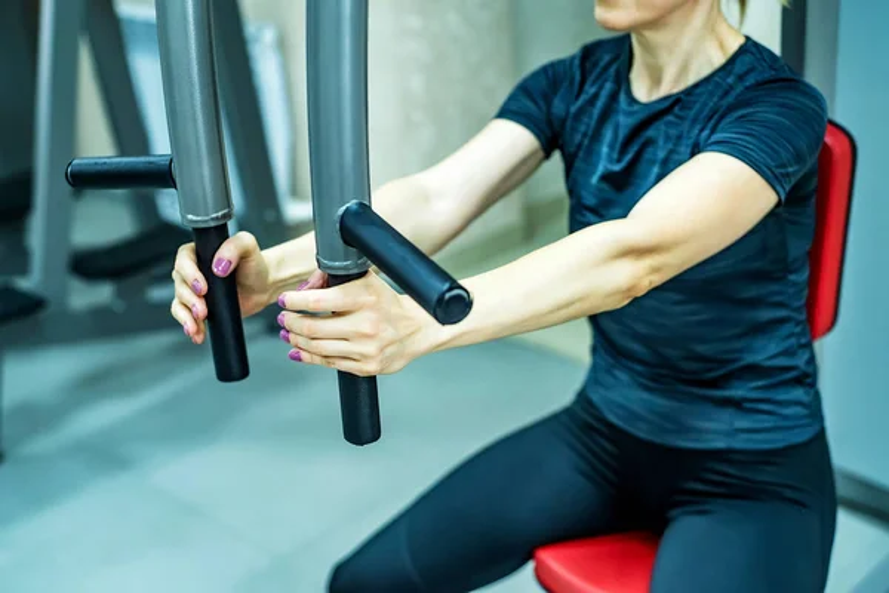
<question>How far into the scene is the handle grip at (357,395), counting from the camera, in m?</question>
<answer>I'd say 1.471 m.</answer>
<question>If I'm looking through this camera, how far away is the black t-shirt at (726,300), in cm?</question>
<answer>Estimated at 187.9 cm.</answer>
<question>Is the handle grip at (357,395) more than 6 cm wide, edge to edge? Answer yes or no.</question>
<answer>No.</answer>
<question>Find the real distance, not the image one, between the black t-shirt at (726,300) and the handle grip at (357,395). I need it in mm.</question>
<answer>Straight line: 586 mm.</answer>
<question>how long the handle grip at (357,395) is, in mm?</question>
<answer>It's about 156 mm long.</answer>
